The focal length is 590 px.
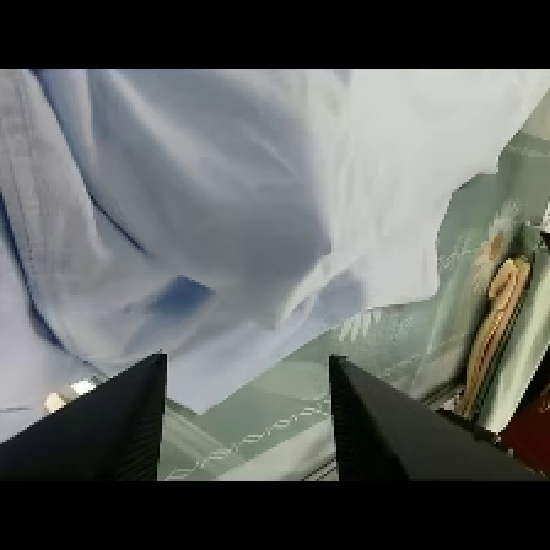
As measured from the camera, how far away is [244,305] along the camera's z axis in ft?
1.183

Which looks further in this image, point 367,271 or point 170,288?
point 367,271

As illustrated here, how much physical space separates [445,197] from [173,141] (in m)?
0.348

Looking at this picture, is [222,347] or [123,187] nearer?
[123,187]

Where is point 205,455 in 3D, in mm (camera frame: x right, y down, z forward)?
(-33, 110, 381)

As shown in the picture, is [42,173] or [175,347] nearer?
[42,173]

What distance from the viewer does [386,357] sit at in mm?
568

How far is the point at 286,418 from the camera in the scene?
45.1 cm

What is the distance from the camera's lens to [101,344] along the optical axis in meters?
0.281

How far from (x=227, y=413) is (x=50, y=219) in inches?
7.67

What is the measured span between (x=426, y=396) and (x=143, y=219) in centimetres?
52.9

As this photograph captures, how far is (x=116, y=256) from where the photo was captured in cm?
27.2

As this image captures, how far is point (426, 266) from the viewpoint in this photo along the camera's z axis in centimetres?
56.8

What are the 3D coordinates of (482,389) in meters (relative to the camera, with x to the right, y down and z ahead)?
(0.308, 0.143, 0.802)

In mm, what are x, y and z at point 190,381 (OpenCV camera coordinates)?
(-38, 57, 343)

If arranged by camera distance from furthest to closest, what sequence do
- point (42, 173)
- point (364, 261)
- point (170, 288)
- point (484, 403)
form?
1. point (484, 403)
2. point (364, 261)
3. point (170, 288)
4. point (42, 173)

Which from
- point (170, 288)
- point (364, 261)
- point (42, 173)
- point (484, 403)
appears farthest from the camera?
point (484, 403)

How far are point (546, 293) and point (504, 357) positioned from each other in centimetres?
10.0

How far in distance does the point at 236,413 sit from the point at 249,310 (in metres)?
0.076

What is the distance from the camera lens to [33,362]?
0.832ft

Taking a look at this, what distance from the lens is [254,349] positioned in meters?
0.383

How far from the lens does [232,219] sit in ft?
1.073

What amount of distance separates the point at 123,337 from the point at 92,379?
25 mm
